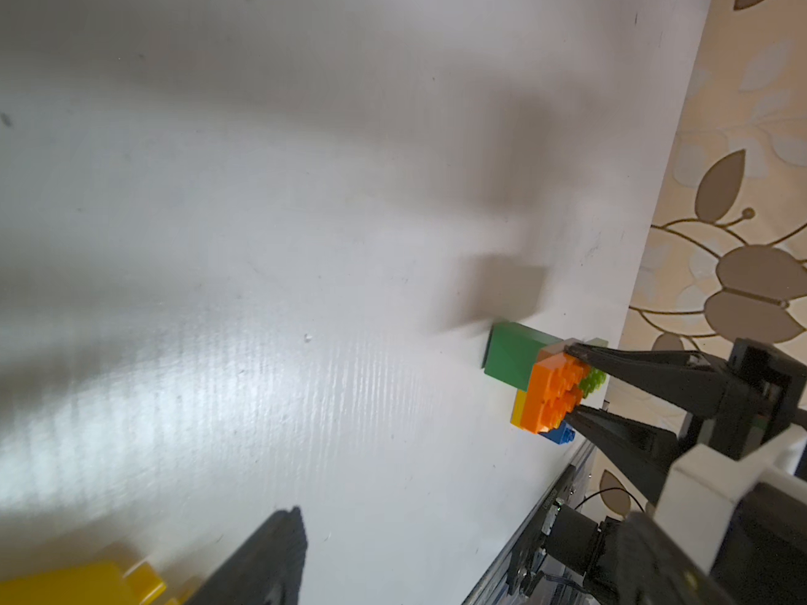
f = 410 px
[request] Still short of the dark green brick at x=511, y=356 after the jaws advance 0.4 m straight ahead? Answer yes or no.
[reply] No
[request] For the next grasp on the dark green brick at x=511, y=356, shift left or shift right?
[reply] right
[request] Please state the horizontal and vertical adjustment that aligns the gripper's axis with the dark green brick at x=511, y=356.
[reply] 0.032 m right, then 0.063 m down
